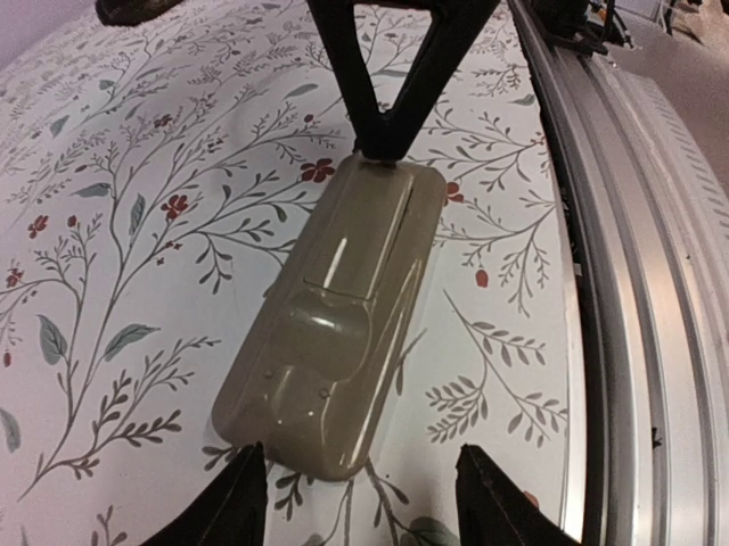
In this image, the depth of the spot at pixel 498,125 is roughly 21 centimeters.
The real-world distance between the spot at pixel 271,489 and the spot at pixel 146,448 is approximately 5 centimeters.
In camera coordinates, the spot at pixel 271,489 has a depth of 11 centimeters.
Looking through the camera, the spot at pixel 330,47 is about 11 centimeters away.
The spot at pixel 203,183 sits 18 centimeters from the camera.
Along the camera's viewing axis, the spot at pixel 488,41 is 29 centimeters out.
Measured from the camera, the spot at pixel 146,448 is 11 centimeters away.
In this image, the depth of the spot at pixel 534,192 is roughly 18 centimeters.
